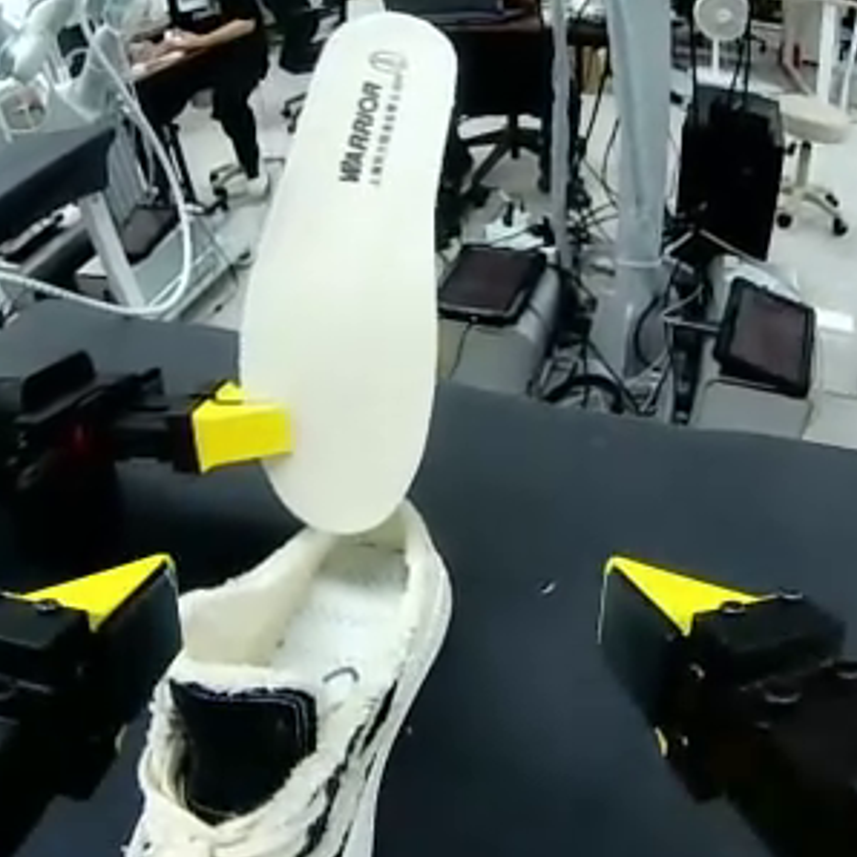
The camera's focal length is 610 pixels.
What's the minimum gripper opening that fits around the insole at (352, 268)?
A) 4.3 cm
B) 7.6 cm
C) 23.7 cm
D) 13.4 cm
B
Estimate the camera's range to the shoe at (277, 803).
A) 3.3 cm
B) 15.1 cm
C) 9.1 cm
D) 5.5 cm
B
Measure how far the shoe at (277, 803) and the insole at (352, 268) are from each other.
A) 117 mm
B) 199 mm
B
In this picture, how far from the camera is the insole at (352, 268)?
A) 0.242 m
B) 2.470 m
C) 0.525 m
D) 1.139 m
A
